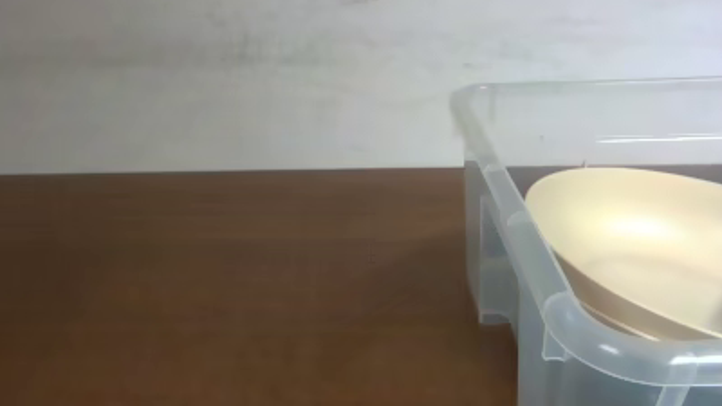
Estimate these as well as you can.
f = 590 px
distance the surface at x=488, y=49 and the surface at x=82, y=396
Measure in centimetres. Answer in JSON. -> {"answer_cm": 45.5}
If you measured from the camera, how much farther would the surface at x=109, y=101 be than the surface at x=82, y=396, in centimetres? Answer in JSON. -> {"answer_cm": 27.5}
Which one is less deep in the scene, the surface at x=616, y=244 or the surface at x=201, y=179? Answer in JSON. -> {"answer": "surface at x=616, y=244"}
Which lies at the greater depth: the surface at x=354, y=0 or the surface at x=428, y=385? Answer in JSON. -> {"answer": "surface at x=354, y=0"}
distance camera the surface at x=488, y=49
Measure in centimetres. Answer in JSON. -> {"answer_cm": 57.4}
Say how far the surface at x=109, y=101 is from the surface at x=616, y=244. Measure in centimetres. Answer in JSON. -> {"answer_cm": 50.3}
